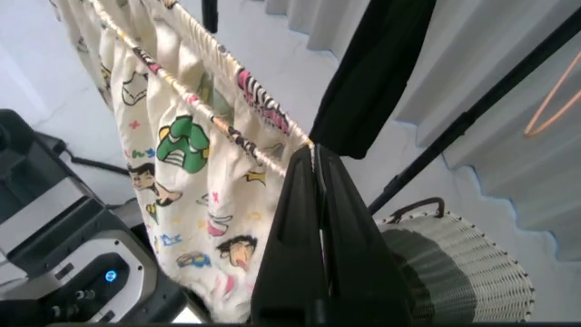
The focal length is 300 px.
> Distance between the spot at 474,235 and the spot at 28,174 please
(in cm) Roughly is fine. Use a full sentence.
The distance from the spot at 474,235 to the spot at 28,174 is 95 centimetres.
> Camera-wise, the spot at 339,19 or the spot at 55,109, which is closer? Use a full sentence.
Of the spot at 55,109 and the spot at 339,19, the one nearer the lens is the spot at 55,109.
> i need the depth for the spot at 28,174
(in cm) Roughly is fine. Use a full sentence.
As far as I can tell, the spot at 28,174 is 49 centimetres from the camera.
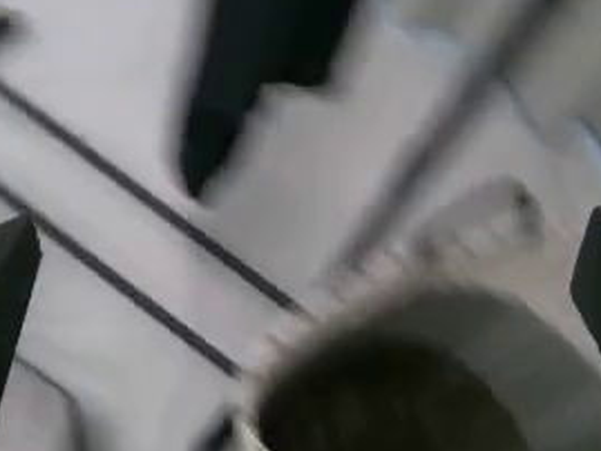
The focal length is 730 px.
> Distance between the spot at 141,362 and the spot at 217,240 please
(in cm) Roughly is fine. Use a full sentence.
The distance from the spot at 141,362 to the spot at 217,240 is 23 centimetres.
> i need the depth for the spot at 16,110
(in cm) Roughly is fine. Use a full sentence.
As far as I can tell, the spot at 16,110 is 115 centimetres from the camera.
